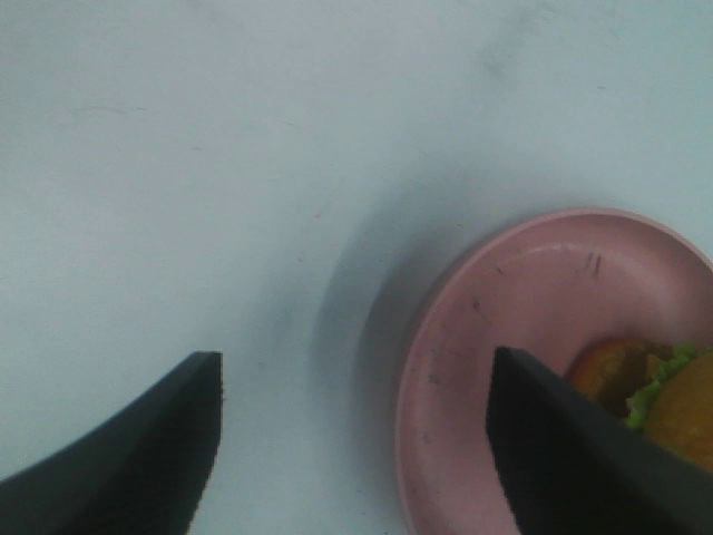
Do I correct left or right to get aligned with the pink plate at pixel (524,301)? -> right
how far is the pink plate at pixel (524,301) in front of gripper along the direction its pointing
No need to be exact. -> about 14 cm
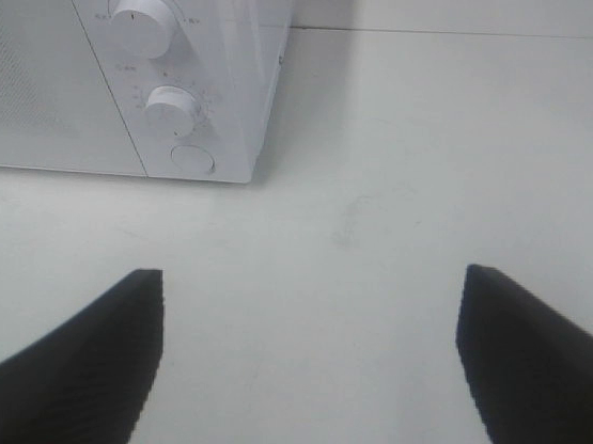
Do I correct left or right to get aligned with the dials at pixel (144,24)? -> left
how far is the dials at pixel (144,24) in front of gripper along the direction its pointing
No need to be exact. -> about 22 cm
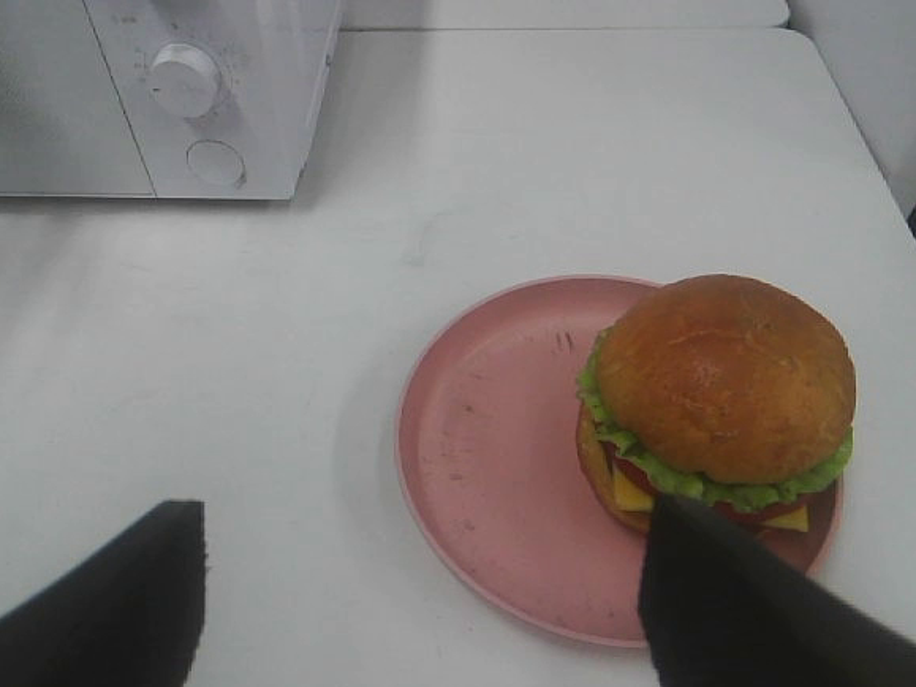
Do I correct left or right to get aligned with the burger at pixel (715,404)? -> right
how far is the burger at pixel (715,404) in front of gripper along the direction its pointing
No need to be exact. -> about 18 cm
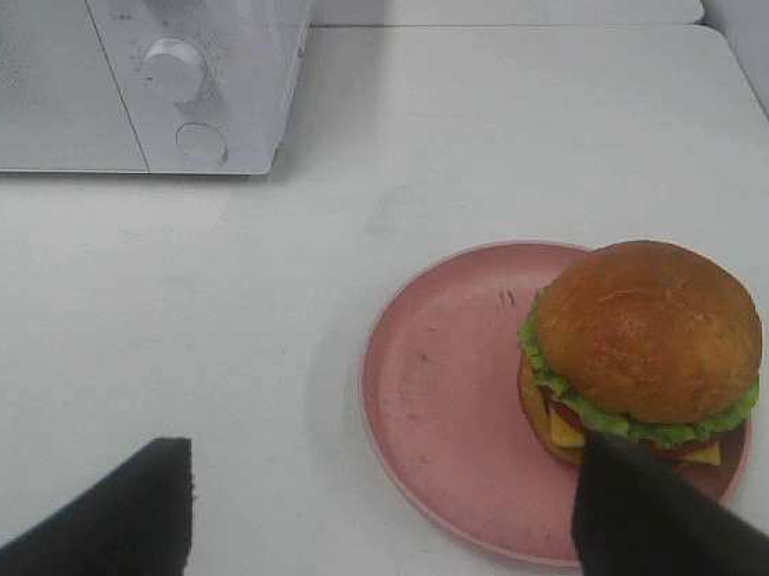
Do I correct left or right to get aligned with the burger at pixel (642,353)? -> right
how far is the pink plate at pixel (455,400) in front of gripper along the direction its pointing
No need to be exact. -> about 25 cm
